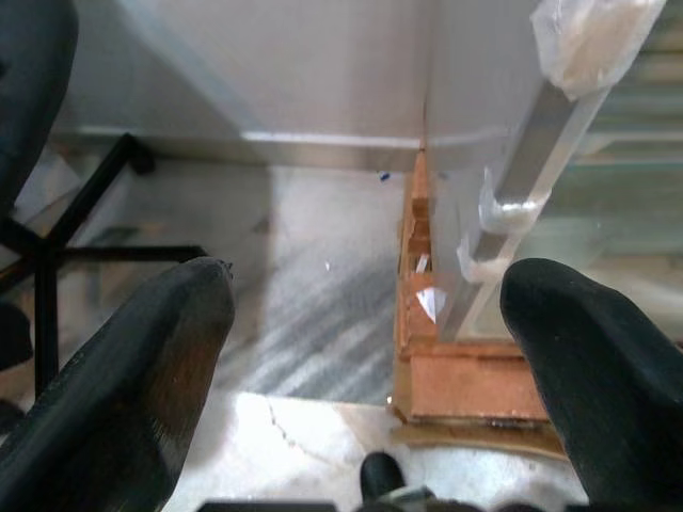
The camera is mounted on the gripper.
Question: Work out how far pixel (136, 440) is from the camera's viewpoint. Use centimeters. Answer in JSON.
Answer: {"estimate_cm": 6.2}

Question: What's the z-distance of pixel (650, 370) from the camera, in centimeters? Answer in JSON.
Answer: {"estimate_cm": 6.1}

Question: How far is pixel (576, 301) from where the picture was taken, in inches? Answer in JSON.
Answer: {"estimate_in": 3.0}

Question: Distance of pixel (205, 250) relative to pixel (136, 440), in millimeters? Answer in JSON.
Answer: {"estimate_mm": 864}

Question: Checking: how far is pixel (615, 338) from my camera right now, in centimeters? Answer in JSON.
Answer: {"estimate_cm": 6.6}

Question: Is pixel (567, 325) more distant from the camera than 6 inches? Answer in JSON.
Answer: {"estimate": false}

